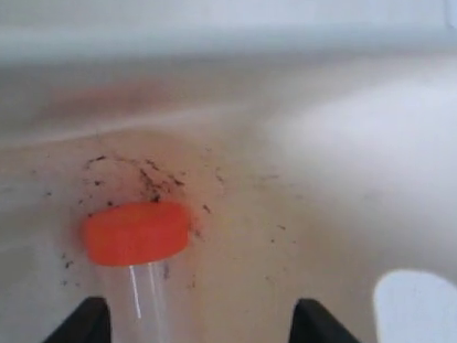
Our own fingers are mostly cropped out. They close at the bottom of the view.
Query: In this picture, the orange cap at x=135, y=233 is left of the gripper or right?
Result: Left.
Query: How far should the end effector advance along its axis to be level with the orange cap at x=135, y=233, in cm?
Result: 5.7 centimetres.
